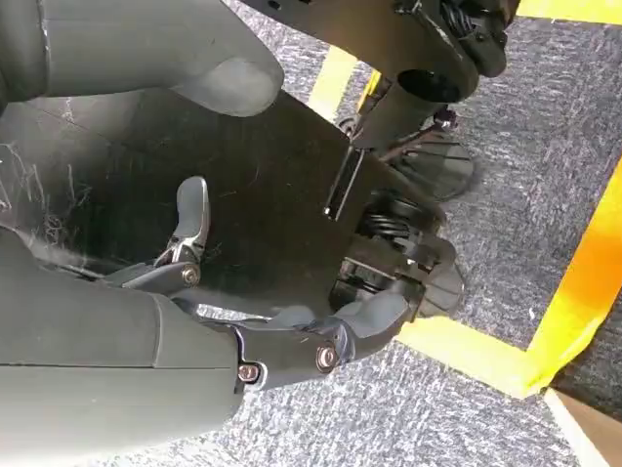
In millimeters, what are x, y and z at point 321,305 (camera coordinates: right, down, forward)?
(5, 33, 197)

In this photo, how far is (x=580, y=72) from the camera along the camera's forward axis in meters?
0.475

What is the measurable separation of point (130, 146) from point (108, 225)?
0.029 m

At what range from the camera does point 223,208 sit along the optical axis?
0.530ft

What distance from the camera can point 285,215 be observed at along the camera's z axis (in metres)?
0.177

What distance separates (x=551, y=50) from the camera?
0.489 metres

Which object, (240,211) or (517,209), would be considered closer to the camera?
(240,211)

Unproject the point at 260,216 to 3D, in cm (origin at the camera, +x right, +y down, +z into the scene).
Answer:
(-2.1, -0.7, 17.0)

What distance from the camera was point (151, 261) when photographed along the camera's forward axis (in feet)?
0.484

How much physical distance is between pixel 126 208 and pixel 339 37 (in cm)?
17.3

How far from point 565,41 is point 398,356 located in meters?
0.403

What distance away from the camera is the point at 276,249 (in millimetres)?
178

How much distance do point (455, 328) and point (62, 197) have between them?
456 mm

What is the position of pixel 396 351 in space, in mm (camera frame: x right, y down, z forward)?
(103, 143, 517)

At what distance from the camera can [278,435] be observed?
57.9 centimetres

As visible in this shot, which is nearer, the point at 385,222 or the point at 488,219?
the point at 385,222

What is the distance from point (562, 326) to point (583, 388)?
0.207 feet

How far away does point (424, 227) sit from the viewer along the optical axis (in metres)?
0.226

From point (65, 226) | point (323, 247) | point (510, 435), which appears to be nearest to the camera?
point (65, 226)

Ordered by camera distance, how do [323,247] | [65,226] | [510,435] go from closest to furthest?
1. [65,226]
2. [323,247]
3. [510,435]

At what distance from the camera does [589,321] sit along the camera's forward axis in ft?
1.467

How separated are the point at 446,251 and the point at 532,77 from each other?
0.365m

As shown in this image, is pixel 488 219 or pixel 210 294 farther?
pixel 488 219
